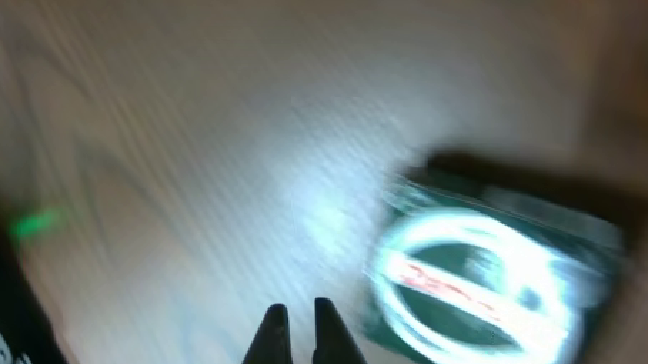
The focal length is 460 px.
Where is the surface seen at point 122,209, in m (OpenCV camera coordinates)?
(-0.118, 0.016, 0.262)

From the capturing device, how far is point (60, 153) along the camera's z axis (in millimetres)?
281

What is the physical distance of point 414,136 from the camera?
166 mm

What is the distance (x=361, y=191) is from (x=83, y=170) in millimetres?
186

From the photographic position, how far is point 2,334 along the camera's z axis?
0.337 meters

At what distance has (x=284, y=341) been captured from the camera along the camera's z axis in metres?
0.076

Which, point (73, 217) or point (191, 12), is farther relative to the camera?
point (73, 217)

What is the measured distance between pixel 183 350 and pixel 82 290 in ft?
0.322

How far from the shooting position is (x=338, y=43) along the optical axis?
6.70 inches

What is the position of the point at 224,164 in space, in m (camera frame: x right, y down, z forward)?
(-0.047, -0.008, 0.213)

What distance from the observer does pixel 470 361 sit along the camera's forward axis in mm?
148

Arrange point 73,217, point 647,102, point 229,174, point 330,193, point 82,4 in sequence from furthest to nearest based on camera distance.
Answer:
point 73,217 > point 82,4 > point 229,174 > point 330,193 > point 647,102

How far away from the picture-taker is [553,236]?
0.130 metres

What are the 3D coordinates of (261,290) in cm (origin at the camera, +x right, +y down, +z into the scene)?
(-3.0, 5.2, 22.3)

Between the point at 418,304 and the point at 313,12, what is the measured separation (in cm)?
11.0

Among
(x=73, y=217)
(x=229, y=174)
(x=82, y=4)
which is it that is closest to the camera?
(x=229, y=174)

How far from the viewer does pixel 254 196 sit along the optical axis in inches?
8.25

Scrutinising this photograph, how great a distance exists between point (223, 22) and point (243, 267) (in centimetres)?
11.5

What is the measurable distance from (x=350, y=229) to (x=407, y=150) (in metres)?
0.041

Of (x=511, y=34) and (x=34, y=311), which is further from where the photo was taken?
(x=34, y=311)

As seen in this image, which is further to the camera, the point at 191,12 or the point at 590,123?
the point at 191,12

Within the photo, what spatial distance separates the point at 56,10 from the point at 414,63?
0.210 meters

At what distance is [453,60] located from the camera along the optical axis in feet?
0.501
